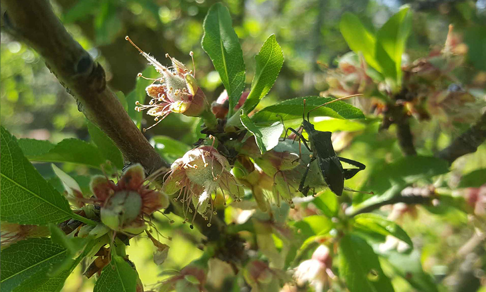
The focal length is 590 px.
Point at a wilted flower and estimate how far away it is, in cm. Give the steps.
Location: (172, 91)
Endpoints: (127, 36), (195, 116)
Apparent size = √((195 − 127)² + (116 − 36)²) = 105 px
Real size ≈ 2.3 cm
Depth = focal length × real size / apparent size = 590 × 2.3 / 105 = 12.9 cm
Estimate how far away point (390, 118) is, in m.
0.180
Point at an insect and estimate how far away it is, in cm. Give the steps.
Location: (324, 155)
Endpoints: (303, 100), (340, 194)
Apparent size = √((340 − 303)² + (194 − 100)²) = 101 px
Real size ≈ 2.2 cm
Depth = focal length × real size / apparent size = 590 × 2.2 / 101 = 12.9 cm
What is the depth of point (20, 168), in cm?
11.4
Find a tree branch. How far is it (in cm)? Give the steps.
Location: (392, 201)
Endpoints: (346, 212), (431, 197)
Apparent size = √((431 − 346)² + (212 − 197)²) = 86 px
Real size ≈ 2.6 cm
Depth = focal length × real size / apparent size = 590 × 2.6 / 86 = 17.8 cm
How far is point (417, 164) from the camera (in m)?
0.167
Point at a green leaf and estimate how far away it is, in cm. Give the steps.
Location: (298, 109)
Endpoints: (251, 116), (358, 109)
Apparent size = √((358 − 251)² + (116 − 109)²) = 107 px
Real size ≈ 2.3 cm
Depth = focal length × real size / apparent size = 590 × 2.3 / 107 = 12.7 cm
